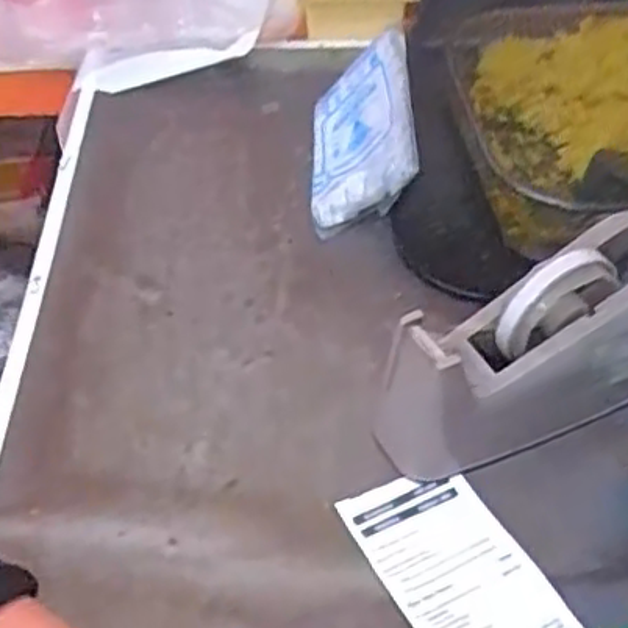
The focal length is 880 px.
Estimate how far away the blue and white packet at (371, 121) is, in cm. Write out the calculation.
Edges: (386, 31), (384, 214)
True size ≈ 14.8 cm
Size in pixels = √((386 - 384)² + (214 - 31)²) = 183 px
Depth = focal length × true size / size in pixels = 880 × 14.8 / 183 = 71.2 cm
